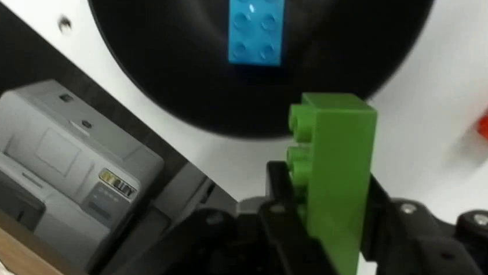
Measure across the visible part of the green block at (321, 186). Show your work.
Real size ≈ 2.6 cm
Endpoints: (292, 183), (367, 191)
Apparent size = √((367 − 292)² + (191 − 183)²) = 75 px
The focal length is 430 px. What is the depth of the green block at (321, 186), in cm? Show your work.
Depth = focal length × real size / apparent size = 430 × 2.6 / 75 = 14.9 cm
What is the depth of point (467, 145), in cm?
27.4
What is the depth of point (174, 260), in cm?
10.0
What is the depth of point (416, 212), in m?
0.126
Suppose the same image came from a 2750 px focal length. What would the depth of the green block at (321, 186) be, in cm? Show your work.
Depth = focal length × real size / apparent size = 2750 × 2.6 / 75 = 95.3 cm
